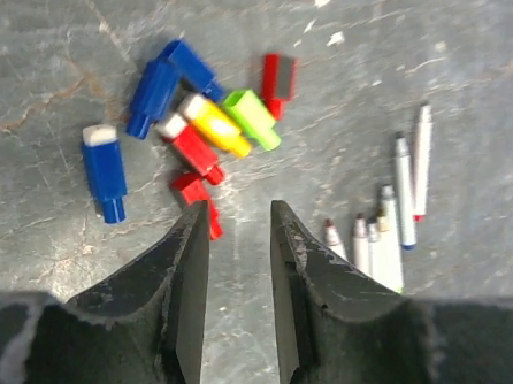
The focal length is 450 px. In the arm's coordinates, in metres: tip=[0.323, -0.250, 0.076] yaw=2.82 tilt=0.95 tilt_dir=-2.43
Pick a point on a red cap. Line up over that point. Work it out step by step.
Red cap: at (189, 183)
Where the gripper would land: (151, 183)
Error right in the picture ~ 0.013 m
Error up in the picture ~ 0.000 m
Picture right, in the arm's axes = (cos(yaw), sin(yaw)) = (cos(2.82), sin(2.82)) = (-0.949, 0.316)
Picture up, in the arm's axes = (-sin(yaw), cos(yaw)) = (-0.316, -0.949)
Move = error right * picture right + error up * picture up = 0.013 * (-0.949, 0.316) + 0.000 * (-0.316, -0.949) = (-0.012, 0.004) m
Target = tip + move = (0.323, -0.250) + (-0.012, 0.004) = (0.311, -0.246) m
Distance to move = sqrt((-0.012)**2 + 0.004**2) = 0.013 m
Lined up to begin with (within 0.02 m)? 0.013 < 0.02, so yes
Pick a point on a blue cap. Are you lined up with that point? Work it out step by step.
Blue cap: at (194, 70)
Where the gripper would land: (151, 183)
Error right in the picture ~ 0.015 m
Error up in the picture ~ 0.050 m
Picture right, in the arm's axes = (cos(yaw), sin(yaw)) = (cos(2.82), sin(2.82)) = (-0.949, 0.316)
Picture up, in the arm's axes = (-sin(yaw), cos(yaw)) = (-0.316, -0.949)
Move = error right * picture right + error up * picture up = 0.015 * (-0.949, 0.316) + 0.050 * (-0.316, -0.949) = (-0.030, -0.043) m
Target = tip + move = (0.323, -0.250) + (-0.030, -0.043) = (0.293, -0.293) m
Distance to move = sqrt((-0.030)**2 + (-0.043)**2) = 0.052 m
Lined up (within 0.02 m)? 0.052 >= 0.02, so no
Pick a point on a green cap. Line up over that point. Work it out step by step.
Green cap: at (243, 105)
Where the gripper would land: (151, 183)
Error right in the picture ~ 0.041 m
Error up in the picture ~ 0.036 m
Picture right, in the arm's axes = (cos(yaw), sin(yaw)) = (cos(2.82), sin(2.82)) = (-0.949, 0.316)
Picture up, in the arm's axes = (-sin(yaw), cos(yaw)) = (-0.316, -0.949)
Move = error right * picture right + error up * picture up = 0.041 * (-0.949, 0.316) + 0.036 * (-0.316, -0.949) = (-0.050, -0.021) m
Target = tip + move = (0.323, -0.250) + (-0.050, -0.021) = (0.273, -0.271) m
Distance to move = sqrt((-0.050)**2 + (-0.021)**2) = 0.054 m
Lined up to begin with (within 0.02 m)? 0.054 >= 0.02, so no
